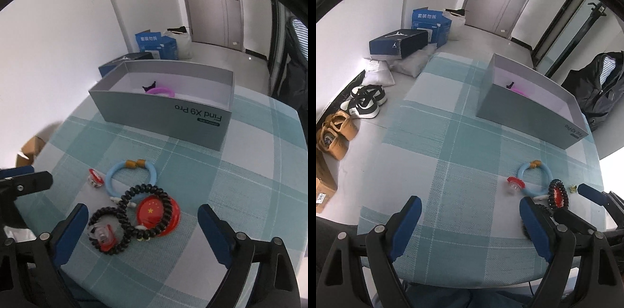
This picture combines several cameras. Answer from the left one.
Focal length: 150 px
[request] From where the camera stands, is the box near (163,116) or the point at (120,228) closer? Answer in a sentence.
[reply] In the comparison between the box near (163,116) and the point at (120,228), the closer to the camera is the point at (120,228).
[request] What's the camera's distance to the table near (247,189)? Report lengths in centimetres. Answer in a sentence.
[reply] In camera coordinates, the table near (247,189) has a depth of 13.2 cm.
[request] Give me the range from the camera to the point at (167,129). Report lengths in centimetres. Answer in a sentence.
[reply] Along the camera's viewing axis, the point at (167,129) is 17.7 cm out.
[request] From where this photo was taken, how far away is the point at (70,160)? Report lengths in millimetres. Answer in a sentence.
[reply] From where the picture was taken, the point at (70,160) is about 194 mm away.
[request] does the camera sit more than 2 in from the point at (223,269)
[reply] yes
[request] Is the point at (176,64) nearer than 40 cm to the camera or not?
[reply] yes
